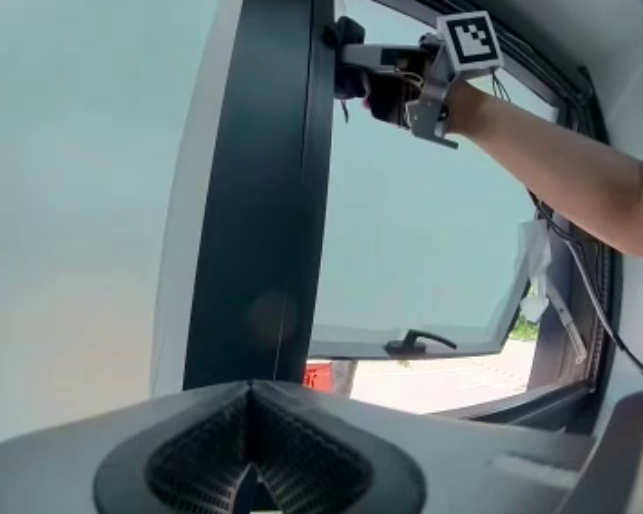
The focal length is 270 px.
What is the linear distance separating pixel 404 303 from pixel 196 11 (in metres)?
0.73

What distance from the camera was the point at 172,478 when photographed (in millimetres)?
55

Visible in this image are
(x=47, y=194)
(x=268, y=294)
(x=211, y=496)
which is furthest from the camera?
(x=47, y=194)

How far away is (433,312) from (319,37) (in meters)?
0.66

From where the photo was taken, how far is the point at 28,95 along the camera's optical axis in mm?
232

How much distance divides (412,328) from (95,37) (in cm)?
90.7

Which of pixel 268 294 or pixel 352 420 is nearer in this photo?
pixel 352 420

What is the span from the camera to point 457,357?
75.3 cm

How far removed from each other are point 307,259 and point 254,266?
0.164 ft

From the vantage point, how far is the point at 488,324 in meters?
0.81

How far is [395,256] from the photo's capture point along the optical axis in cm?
63.0

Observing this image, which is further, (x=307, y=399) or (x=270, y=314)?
(x=270, y=314)

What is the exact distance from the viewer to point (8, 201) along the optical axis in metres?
0.23

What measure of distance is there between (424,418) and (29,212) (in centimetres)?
49.3

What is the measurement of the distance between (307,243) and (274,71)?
16.7cm

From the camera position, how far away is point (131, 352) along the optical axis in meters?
0.32

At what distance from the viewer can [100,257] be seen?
0.30 meters

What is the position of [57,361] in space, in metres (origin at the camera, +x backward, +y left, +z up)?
(-0.279, 0.391, -0.167)

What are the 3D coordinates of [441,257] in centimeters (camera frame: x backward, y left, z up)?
(-67.7, -29.6, -0.3)

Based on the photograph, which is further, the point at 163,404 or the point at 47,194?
the point at 47,194

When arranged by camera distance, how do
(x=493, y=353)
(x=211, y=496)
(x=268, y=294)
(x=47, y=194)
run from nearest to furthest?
(x=211, y=496), (x=268, y=294), (x=47, y=194), (x=493, y=353)

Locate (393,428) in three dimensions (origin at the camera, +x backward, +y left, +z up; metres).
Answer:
(-0.075, -0.023, -0.050)

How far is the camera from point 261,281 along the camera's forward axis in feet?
0.71
